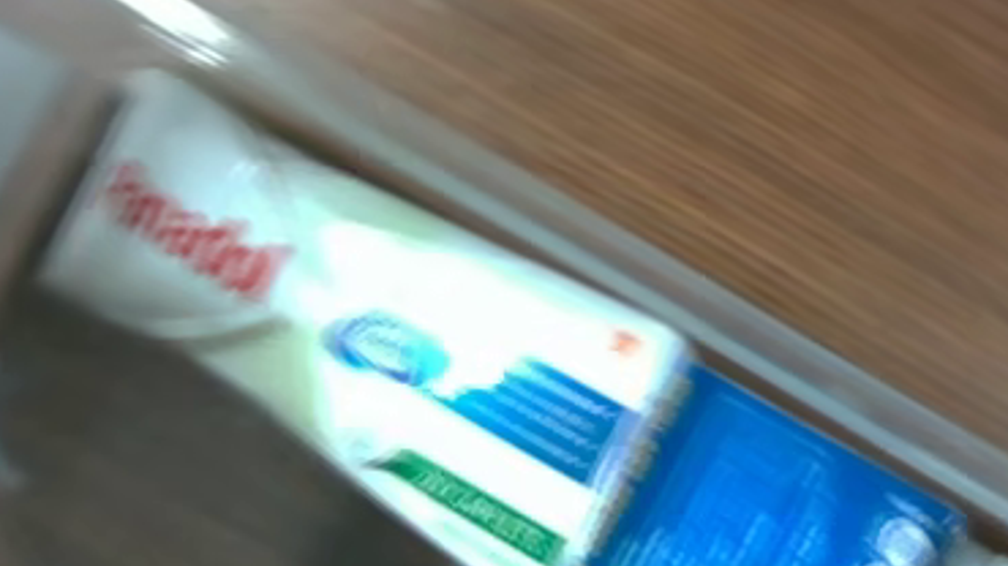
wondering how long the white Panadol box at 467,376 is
119 millimetres
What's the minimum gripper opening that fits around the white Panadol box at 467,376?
48 millimetres
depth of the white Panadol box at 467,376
162 millimetres
